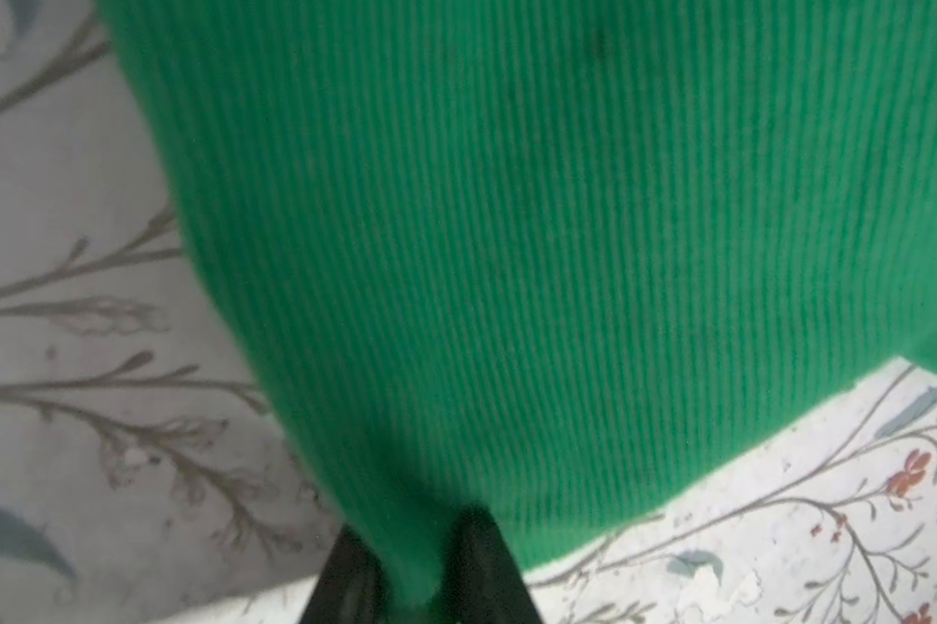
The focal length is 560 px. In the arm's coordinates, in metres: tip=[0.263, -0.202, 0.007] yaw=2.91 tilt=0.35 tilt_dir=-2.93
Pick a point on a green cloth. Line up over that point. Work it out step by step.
Green cloth: at (673, 73)
Where the gripper would land: (419, 552)
Offset right in the picture ~ 0.028 m
Offset up in the picture ~ 0.074 m
Picture right, in the arm's axes = (cos(yaw), sin(yaw)) = (cos(2.91), sin(2.91)) = (-0.973, 0.230)
Picture up, in the arm's axes = (-sin(yaw), cos(yaw)) = (-0.230, -0.973)
Move = offset right * picture right + offset up * picture up = 0.028 * (-0.973, 0.230) + 0.074 * (-0.230, -0.973) = (-0.044, -0.066) m
New position = tip + move = (0.263, -0.202) + (-0.044, -0.066) = (0.219, -0.268) m
Distance to move = sqrt((-0.044)**2 + (-0.066)**2) = 0.079 m
Lined up to begin with (within 0.02 m)? 0.079 >= 0.02, so no
